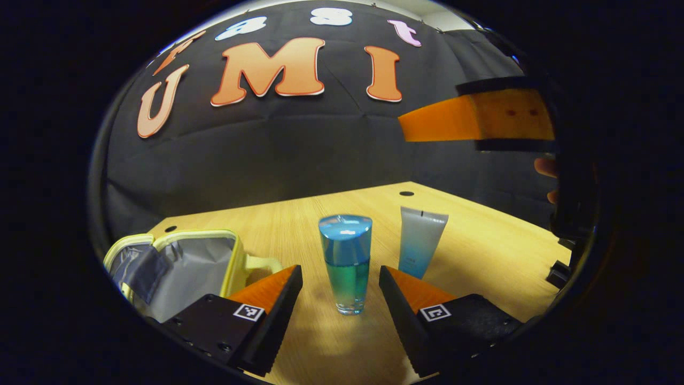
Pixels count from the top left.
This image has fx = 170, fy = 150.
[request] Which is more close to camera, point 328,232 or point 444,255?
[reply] point 328,232
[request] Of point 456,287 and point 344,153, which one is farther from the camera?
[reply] point 344,153
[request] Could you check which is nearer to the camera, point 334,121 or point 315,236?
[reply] point 315,236
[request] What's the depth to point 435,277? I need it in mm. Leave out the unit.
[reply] 205
